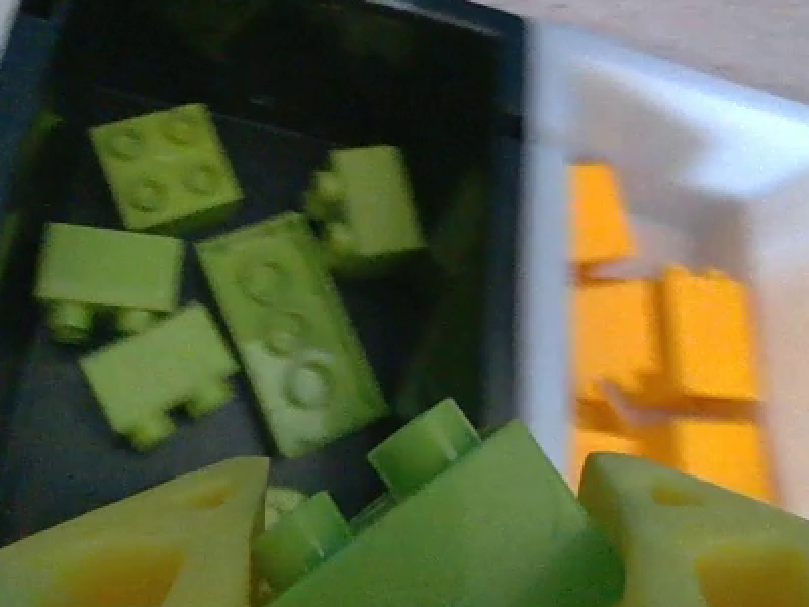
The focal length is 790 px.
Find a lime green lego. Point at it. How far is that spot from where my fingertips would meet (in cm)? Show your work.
Where the fingertips would meet: pixel (433, 502), depth ≈ 9.3 cm
Lime green lego: pixel (312, 381), depth ≈ 22.3 cm
Forward = object depth - fingertip depth = 22.3 - 9.3 = 13.0 cm
Right of the fingertips ≈ -3.2 cm
Down from the fingertips ≈ 1.3 cm
Straight-line distance = √(forward² + right² + down²) = √(13.0² + (-3.2)² + 1.3²) = 13.5 cm
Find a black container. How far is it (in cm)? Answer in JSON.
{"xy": [150, 11], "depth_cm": 20.4}
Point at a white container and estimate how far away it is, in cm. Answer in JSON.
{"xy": [757, 185], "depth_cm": 26.8}
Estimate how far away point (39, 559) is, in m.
0.066
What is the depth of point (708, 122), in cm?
23.5
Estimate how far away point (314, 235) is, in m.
0.240
